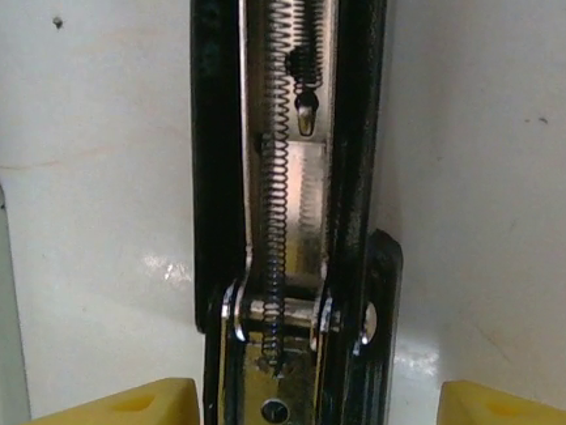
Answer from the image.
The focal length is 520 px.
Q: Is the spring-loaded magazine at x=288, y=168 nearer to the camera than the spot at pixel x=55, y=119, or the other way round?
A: The spring-loaded magazine at x=288, y=168.
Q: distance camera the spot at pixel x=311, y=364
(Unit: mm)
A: About 72 millimetres.
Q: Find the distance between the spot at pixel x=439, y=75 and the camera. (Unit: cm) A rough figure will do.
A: About 8 centimetres.
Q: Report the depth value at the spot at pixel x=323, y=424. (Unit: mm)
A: About 74 millimetres.
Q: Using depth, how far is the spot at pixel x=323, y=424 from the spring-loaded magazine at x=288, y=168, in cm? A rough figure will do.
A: About 4 centimetres.
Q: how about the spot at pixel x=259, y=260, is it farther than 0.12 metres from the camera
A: No.
